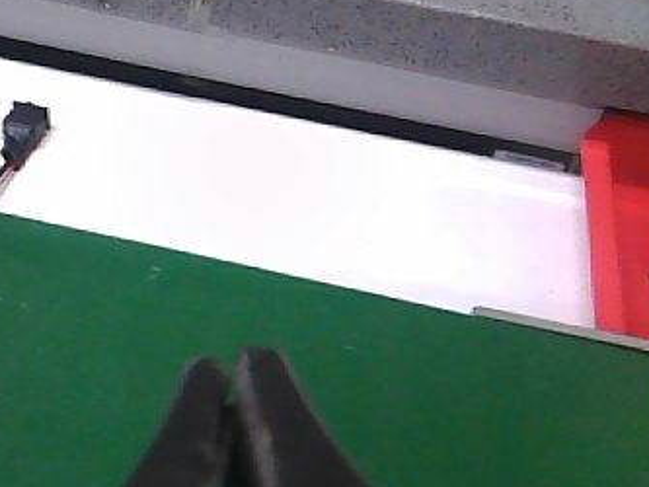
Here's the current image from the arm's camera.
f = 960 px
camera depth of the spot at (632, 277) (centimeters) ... 49.8
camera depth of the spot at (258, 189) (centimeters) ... 50.6
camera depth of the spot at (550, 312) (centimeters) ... 47.9
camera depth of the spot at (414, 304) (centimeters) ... 37.7
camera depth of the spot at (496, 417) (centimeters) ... 35.1
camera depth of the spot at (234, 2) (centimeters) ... 49.0
